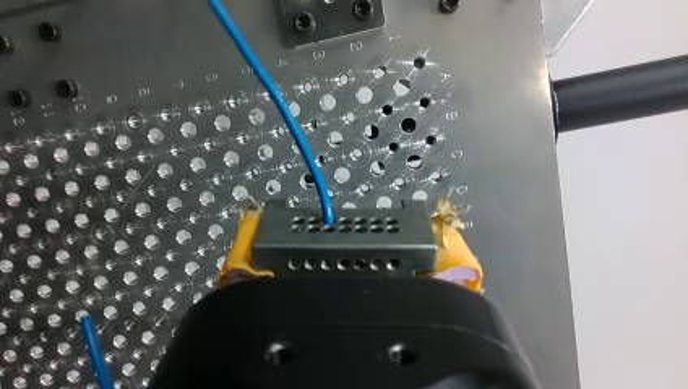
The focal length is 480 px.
Q: Camera distance of the grey connector located at (339, 239)?
A: About 11 cm.
Q: Range to the surface at (335, 344)?
A: 7 cm.
Q: From the camera, how far is the surface at (425, 101)?
A: About 26 cm from the camera.
Q: I'm wondering how far the surface at (425, 101) is from the grey connector located at (339, 239).
A: approx 16 cm
Q: Find the depth of the surface at (203, 162).
A: It's 28 cm away.
Q: Guess how far the surface at (335, 185) is from the lens.
A: The surface at (335, 185) sits about 27 cm away.
Q: What is the distance between the surface at (203, 162) and the surface at (335, 344), measured point to point?
A: My estimate is 22 cm.
